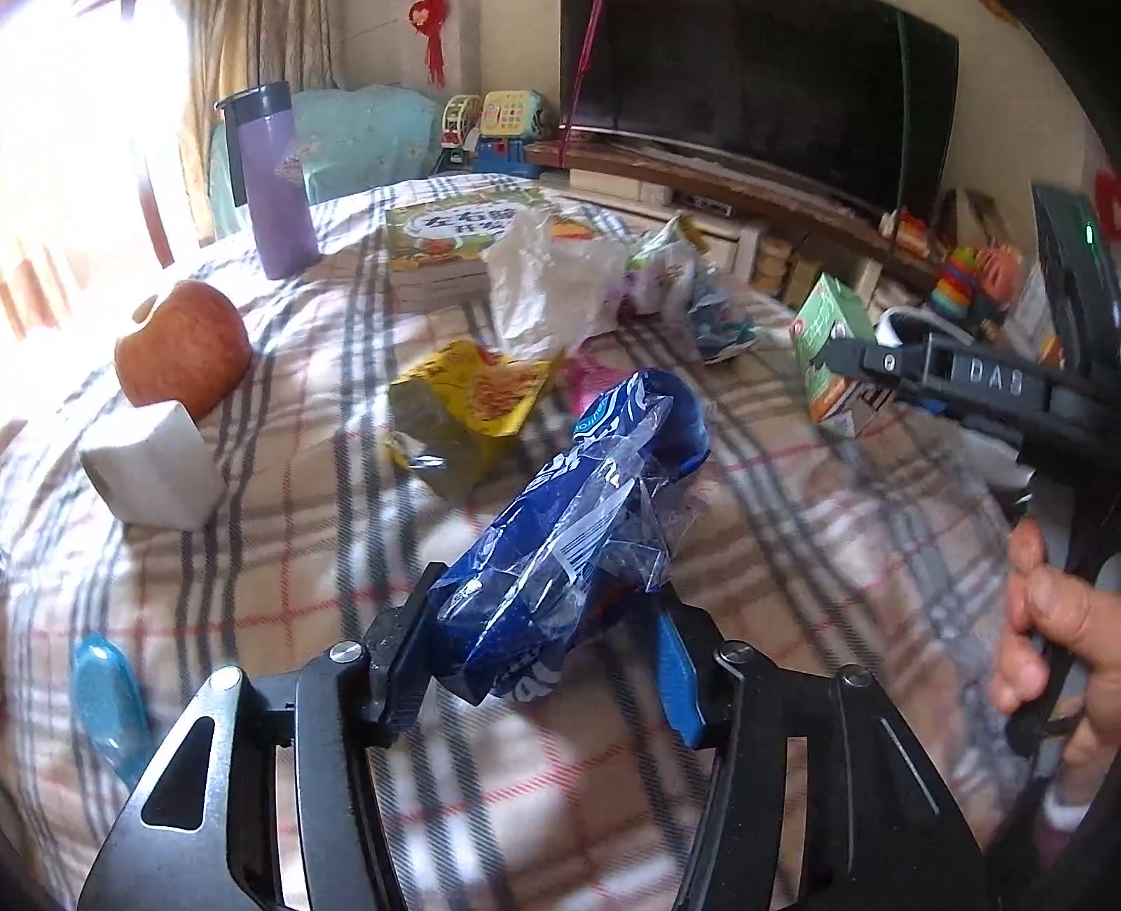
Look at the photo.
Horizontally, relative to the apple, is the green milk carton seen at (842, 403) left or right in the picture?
Right.
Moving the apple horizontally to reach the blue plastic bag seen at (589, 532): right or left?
Right.
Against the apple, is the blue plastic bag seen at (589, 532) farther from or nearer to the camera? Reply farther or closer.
Closer.
